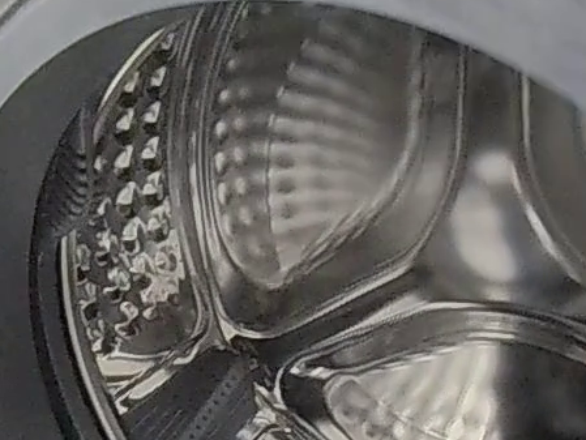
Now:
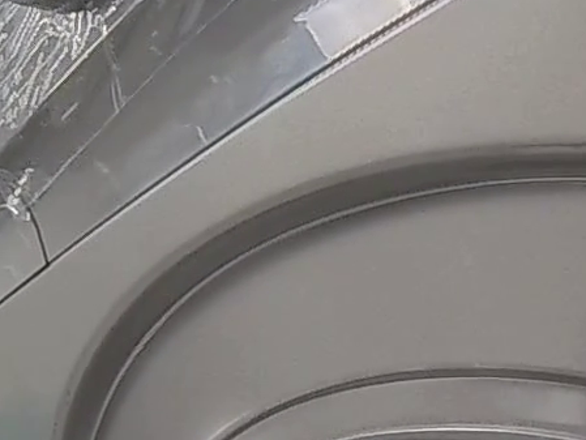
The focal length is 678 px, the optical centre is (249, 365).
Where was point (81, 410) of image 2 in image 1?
out of view
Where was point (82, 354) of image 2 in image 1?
out of view
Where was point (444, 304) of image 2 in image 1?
out of view
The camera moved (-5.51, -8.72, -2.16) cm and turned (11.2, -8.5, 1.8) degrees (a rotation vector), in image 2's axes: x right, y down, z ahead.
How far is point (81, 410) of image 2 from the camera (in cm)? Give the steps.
In image 1: out of view, so can't triangulate
Depth by eye ≈ 25.9 cm
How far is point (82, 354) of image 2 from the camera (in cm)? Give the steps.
In image 1: out of view, so can't triangulate
Depth by eye ≈ 23.7 cm
